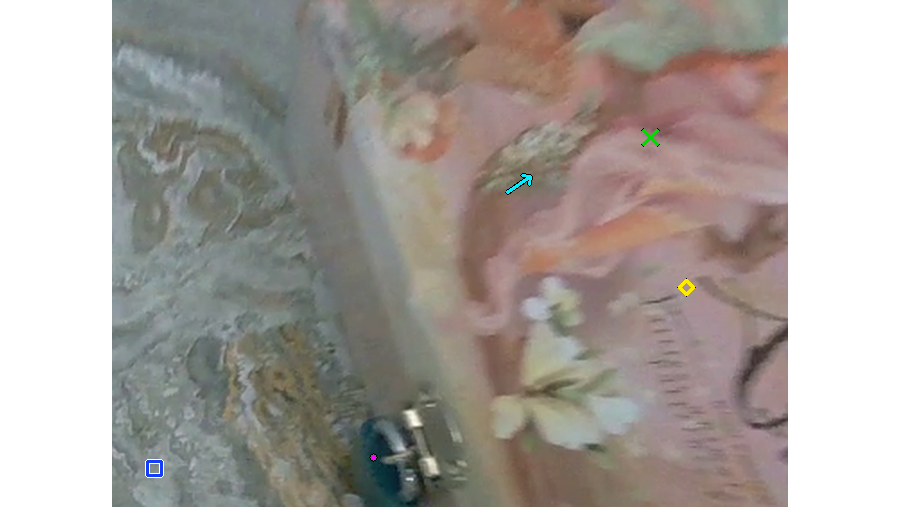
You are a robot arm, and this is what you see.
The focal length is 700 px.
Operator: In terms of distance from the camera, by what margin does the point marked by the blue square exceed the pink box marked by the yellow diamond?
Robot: 1.2 in.
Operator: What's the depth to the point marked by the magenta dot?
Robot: 6.7 in.
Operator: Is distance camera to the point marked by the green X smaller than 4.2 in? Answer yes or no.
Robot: No.
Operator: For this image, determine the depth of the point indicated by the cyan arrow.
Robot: 6.3 in.
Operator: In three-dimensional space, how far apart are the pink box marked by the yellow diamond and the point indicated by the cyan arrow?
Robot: 1.7 in.
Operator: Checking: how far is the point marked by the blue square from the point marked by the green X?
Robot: 6.3 in.
